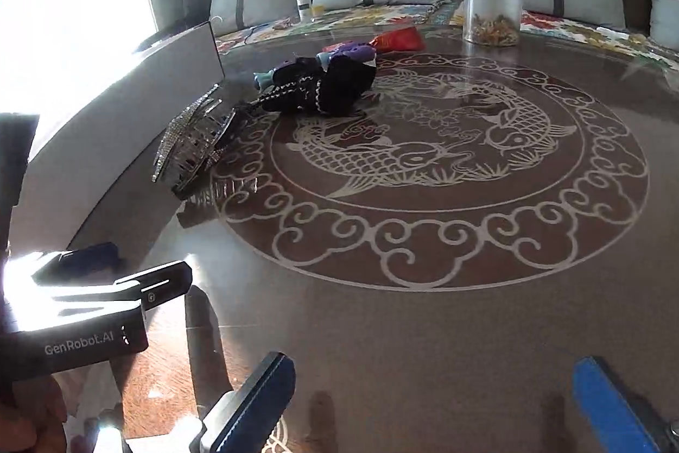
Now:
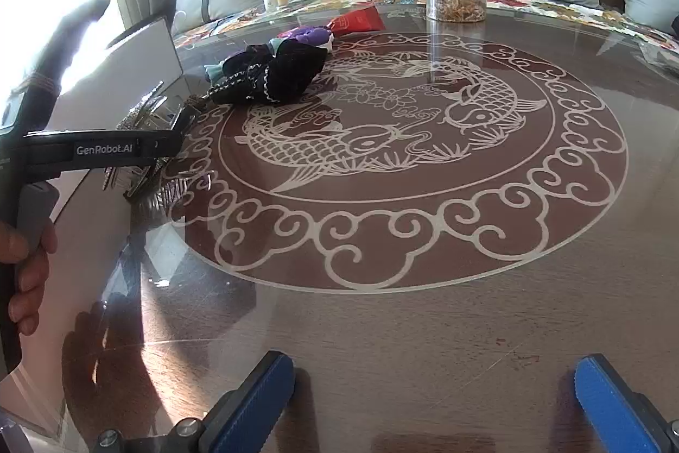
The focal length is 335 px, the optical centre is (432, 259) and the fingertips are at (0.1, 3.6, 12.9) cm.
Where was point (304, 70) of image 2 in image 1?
[354, 86]
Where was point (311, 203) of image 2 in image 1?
[366, 209]
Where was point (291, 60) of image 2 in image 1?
[343, 75]
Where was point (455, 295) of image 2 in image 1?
[497, 296]
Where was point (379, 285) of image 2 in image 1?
[431, 284]
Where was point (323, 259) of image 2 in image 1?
[379, 259]
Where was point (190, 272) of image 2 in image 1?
[246, 265]
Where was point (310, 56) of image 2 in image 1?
[361, 73]
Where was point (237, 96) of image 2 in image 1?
[288, 106]
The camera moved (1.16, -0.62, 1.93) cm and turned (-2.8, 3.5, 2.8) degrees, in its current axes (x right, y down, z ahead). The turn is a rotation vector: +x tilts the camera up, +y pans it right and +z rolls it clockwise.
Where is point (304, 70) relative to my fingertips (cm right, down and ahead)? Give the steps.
Same point in image 1: (354, 86)
Lens distortion: too large to triangulate
Depth by eye ≈ 20.5 cm
Right of the camera ≈ -9.5 cm
Down from the camera ≈ -13.9 cm
Offset = (right, down, depth) − fingertips = (-9.5, -13.9, 20.5) − (0.1, 3.6, 12.9) = (-9.6, -17.5, 7.6) cm
Between the fingers? no
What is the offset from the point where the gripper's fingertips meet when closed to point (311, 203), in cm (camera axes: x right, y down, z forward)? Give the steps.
Same point in image 1: (366, 209)
Lens distortion: too large to triangulate
Depth by eye ≈ 16.1 cm
Right of the camera ≈ -6.2 cm
Down from the camera ≈ -2.8 cm
Offset = (right, down, depth) − fingertips = (-6.2, -2.8, 16.1) − (0.1, 3.6, 12.9) = (-6.3, -6.4, 3.2) cm
Between the fingers? no
